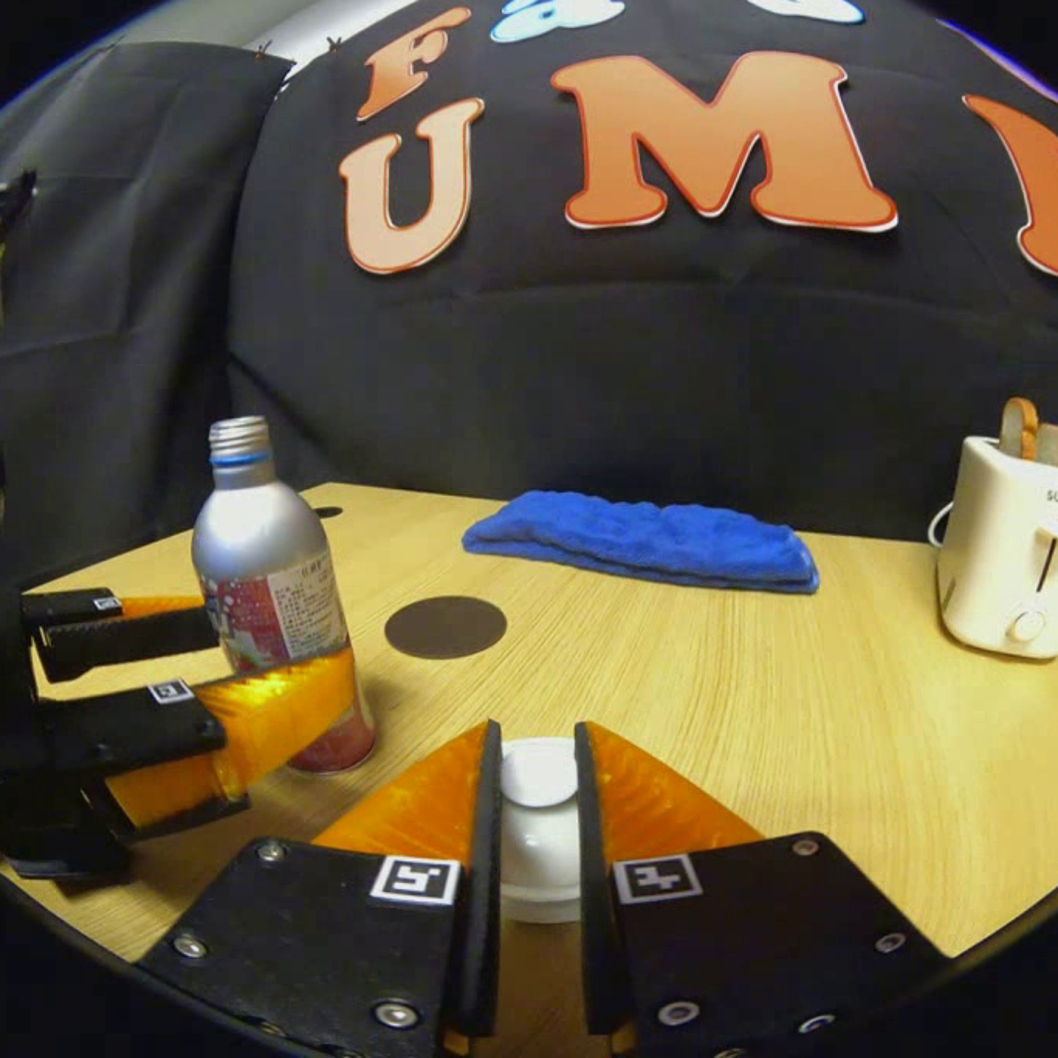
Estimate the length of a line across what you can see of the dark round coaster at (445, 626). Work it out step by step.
Actual span ≈ 9.9 cm
Edge pixels: (384, 627), (505, 627)
Span in the image = 505 - 384 = 121 px
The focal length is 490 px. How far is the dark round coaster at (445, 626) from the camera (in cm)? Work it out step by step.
Distance = focal length * actual span / span in the image = 490 * 9.9 / 121 = 40.1 cm
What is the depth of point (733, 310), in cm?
45.0
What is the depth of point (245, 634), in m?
0.178
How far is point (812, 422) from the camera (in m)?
0.458
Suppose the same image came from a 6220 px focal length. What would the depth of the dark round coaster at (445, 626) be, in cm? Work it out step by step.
Distance = focal length * actual span / span in the image = 6220 * 9.9 / 121 = 508.9 cm
